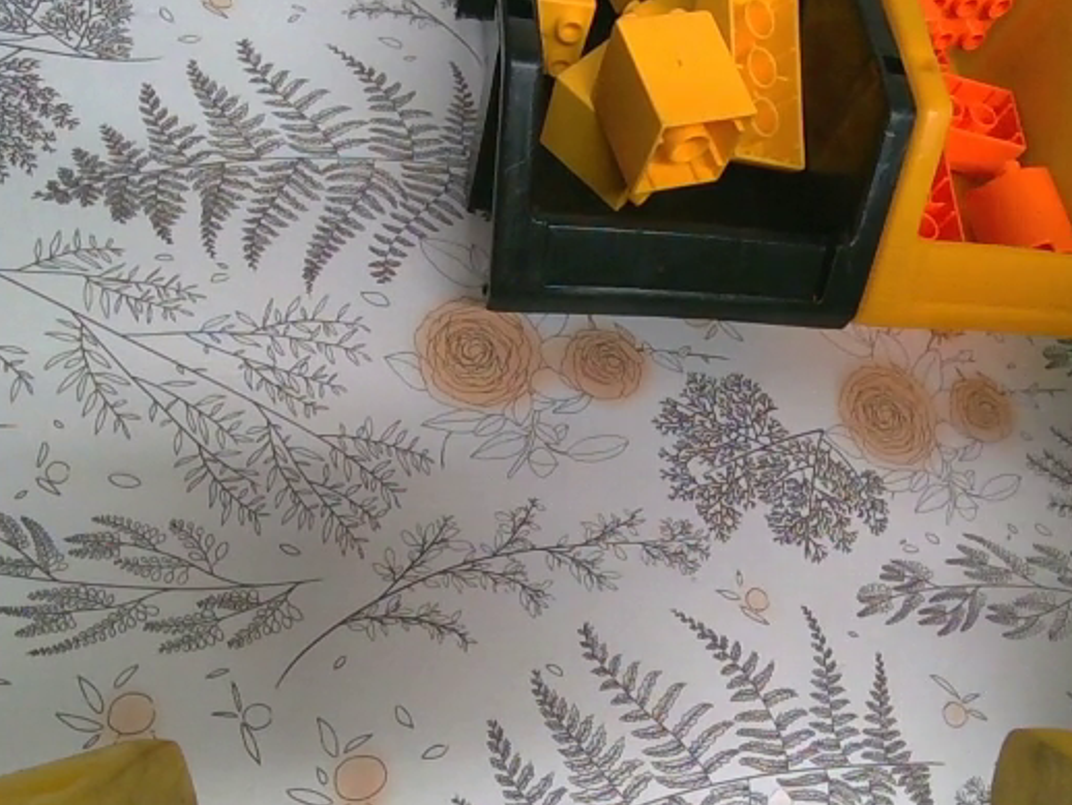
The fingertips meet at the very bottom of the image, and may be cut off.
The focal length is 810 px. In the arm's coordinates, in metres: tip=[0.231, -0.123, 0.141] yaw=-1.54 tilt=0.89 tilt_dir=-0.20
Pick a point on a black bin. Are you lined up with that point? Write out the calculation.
Black bin: pixel (673, 259)
Going straight down, the gripper lands at: (453, 799)
Error right in the image ≈ 0.052 m
Error up in the image ≈ 0.147 m
Image right, in the arm's axes = (cos(yaw), sin(yaw)) = (cos(-1.54), sin(-1.54)) = (0.031, -1.000)
Image up, in the arm's axes = (-sin(yaw), cos(yaw)) = (1.000, 0.031)
Move = error right × image right + error up × image up = 0.052 × (0.031, -1.000) + 0.147 × (1.000, 0.031) = (0.149, -0.047) m
Target = tip + move = (0.231, -0.123) + (0.149, -0.047) = (0.380, -0.170) m
Length of the move = √(0.149² + (-0.047)²) = 0.156 m
Lined up (within 0.02 m)? 0.156 ≥ 0.02, so no
